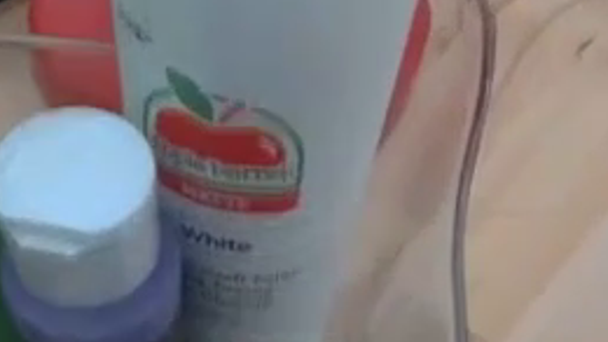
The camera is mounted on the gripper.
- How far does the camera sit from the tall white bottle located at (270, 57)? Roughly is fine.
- Approximately 11 cm
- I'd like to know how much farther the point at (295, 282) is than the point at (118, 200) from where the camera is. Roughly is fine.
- Approximately 4 cm
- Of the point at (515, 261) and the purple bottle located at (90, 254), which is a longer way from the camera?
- The point at (515, 261)
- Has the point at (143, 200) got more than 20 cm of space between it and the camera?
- No
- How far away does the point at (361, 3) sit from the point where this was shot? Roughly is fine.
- Approximately 11 cm
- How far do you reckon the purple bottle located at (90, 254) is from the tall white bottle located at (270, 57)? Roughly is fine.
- Approximately 4 cm
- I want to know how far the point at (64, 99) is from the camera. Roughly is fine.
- Approximately 25 cm
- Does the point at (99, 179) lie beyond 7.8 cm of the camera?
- Yes
